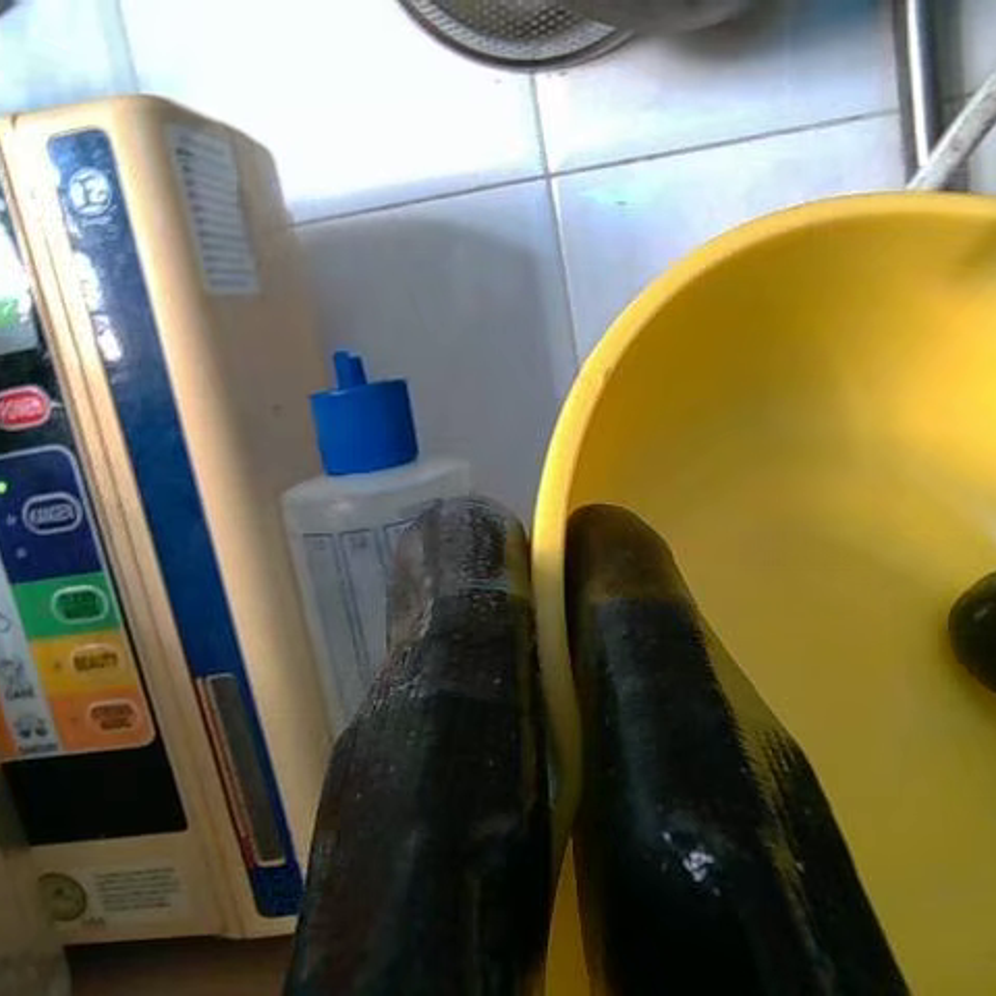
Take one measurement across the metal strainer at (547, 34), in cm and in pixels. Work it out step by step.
Real size ~ 9.1 cm
Endpoints: (432, 34), (629, 34)
Size in the image = 629 - 432 = 197 px
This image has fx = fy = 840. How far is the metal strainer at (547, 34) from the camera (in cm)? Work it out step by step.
Distance = focal length * real size / size in the image = 840 * 9.1 / 197 = 38.8 cm
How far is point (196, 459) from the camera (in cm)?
25.4
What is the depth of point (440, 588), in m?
0.08
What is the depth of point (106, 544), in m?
0.26
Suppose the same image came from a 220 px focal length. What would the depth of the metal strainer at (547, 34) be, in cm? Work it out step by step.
Distance = focal length * real size / size in the image = 220 * 9.1 / 197 = 10.2 cm
